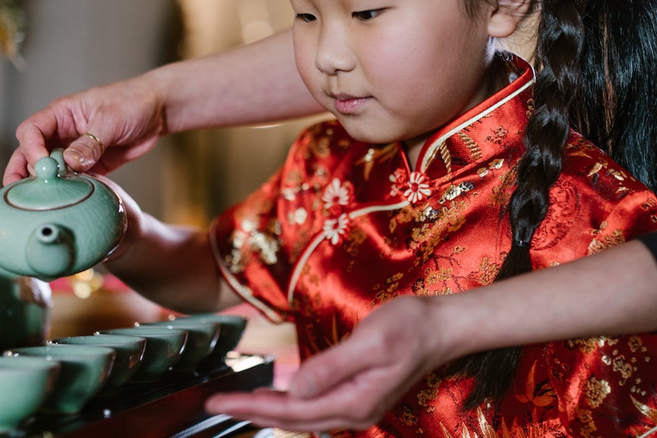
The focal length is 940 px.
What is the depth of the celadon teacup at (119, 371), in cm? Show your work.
Edge pixels: (51, 342), (145, 346)
Real size ≈ 8.7 cm
Size in pixels = √((145 - 51)² + (346 - 342)²) = 94 px
Distance = focal length × real size / size in pixels = 940 × 8.7 / 94 = 87.0 cm
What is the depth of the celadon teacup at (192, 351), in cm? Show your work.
Edge pixels: (140, 327), (219, 326)
Real size ≈ 9.0 cm
Size in pixels = √((219 - 140)² + (327 - 326)²) = 79 px
Distance = focal length × real size / size in pixels = 940 × 9.0 / 79 = 107.1 cm
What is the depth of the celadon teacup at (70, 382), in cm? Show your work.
Edge pixels: (4, 354), (114, 359)
Real size ≈ 8.9 cm
Size in pixels = √((114 - 4)² + (359 - 354)²) = 110 px
Distance = focal length × real size / size in pixels = 940 × 8.9 / 110 = 76.1 cm
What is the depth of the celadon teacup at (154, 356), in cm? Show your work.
Edge pixels: (99, 333), (187, 333)
Real size ≈ 8.8 cm
Size in pixels = 187 - 99 = 88 px
Distance = focal length × real size / size in pixels = 940 × 8.8 / 88 = 94.0 cm
